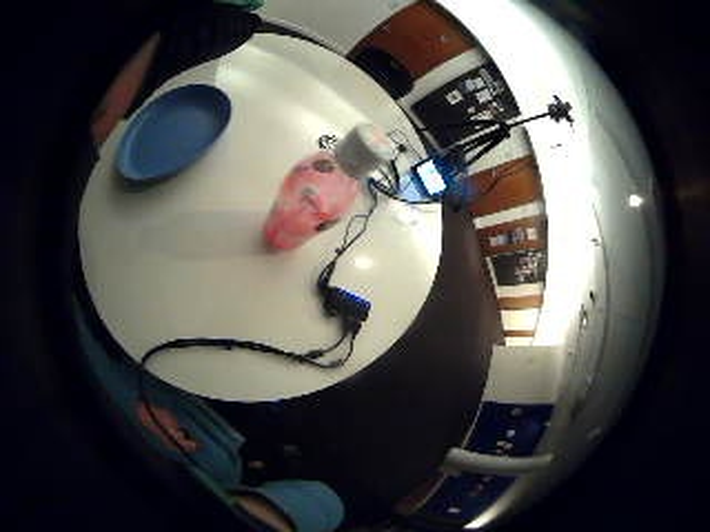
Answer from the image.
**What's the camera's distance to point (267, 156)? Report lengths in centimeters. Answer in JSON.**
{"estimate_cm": 25.7}

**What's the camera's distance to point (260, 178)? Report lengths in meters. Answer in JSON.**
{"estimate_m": 0.247}

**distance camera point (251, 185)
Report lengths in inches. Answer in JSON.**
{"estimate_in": 9.3}

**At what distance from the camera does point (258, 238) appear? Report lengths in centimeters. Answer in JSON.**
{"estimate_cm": 23.4}

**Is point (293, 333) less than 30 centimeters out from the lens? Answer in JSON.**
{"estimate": true}

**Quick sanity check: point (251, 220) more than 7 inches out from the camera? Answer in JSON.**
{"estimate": true}

